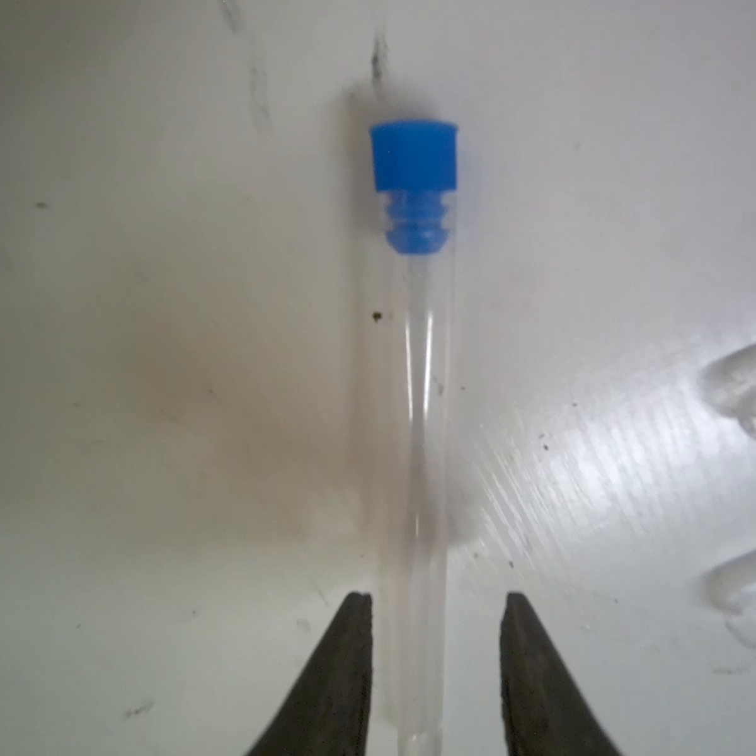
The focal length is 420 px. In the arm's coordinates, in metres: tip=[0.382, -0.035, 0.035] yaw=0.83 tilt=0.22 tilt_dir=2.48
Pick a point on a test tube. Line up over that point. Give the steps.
Test tube: at (411, 145)
Going straight down, the gripper lands at: (439, 558)
Error right in the image: about -0.004 m
Error up in the image: about 0.091 m
Image right, in the arm's axes = (cos(yaw), sin(yaw)) = (cos(0.83), sin(0.83)) = (0.675, 0.738)
Image up, in the arm's axes = (-sin(yaw), cos(yaw)) = (-0.738, 0.675)
Move = error right * image right + error up * image up = -0.004 * (0.675, 0.738) + 0.091 * (-0.738, 0.675) = (-0.070, 0.058) m
New position = tip + move = (0.382, -0.035) + (-0.070, 0.058) = (0.312, 0.023) m
Length of the move = sqrt((-0.070)^2 + 0.058^2) = 0.091 m
Lined up before moving (within 0.02 m)? 0.091 >= 0.02, so no
